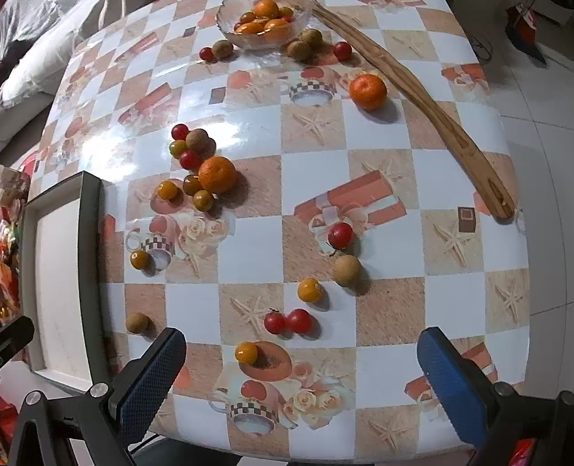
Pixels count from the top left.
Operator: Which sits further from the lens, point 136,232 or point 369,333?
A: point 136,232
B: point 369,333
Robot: A: point 136,232
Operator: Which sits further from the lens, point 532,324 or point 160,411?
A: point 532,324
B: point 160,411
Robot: A: point 532,324
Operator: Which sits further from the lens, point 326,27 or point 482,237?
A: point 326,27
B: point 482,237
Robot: A: point 326,27
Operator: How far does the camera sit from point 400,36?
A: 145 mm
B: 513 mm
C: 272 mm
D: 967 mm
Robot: C: 272 mm
